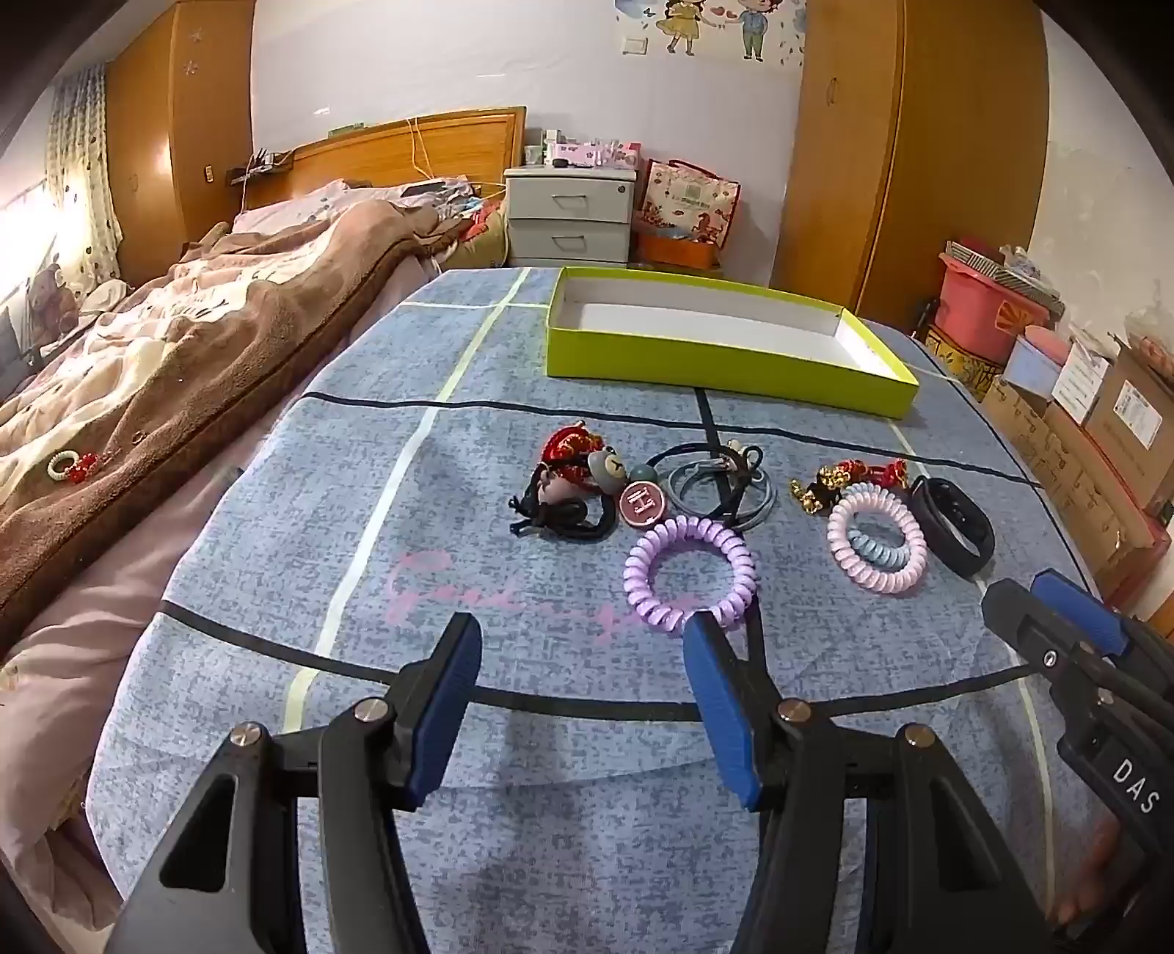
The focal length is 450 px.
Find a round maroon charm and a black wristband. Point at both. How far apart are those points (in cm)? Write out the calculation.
Round maroon charm: pixel (642, 501), depth ≈ 19.0 cm
Black wristband: pixel (939, 505), depth ≈ 20.2 cm
Offset in the image plane ≈ 18.4 cm
Depth offset = 20.2 - 19.0 = 1.2 cm
Total distance = sqrt(offset in the image plane^2 + depth offset^2) = sqrt(18.4^2 + 1.2^2) = 18.4 cm
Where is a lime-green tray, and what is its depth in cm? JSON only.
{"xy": [829, 352], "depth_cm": 34.2}
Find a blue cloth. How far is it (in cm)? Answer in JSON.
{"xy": [560, 836], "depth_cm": 10.1}
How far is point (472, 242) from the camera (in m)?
1.059
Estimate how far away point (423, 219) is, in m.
1.072
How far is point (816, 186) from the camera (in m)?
1.040
